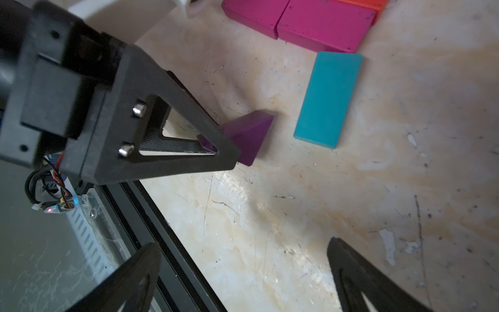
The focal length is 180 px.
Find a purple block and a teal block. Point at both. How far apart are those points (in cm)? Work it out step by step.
Purple block: at (247, 130), depth ≈ 12.9 cm
Teal block: at (336, 67), depth ≈ 12.2 cm
Difference across the image ≈ 7.5 cm
Depth difference = 12.9 - 12.2 = 0.7 cm
Straight-line distance = √(difference across the image² + depth difference²) = √(7.5² + 0.7²) = 7.5 cm
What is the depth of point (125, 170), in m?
0.09
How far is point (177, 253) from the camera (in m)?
0.18
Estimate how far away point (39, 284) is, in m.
0.28
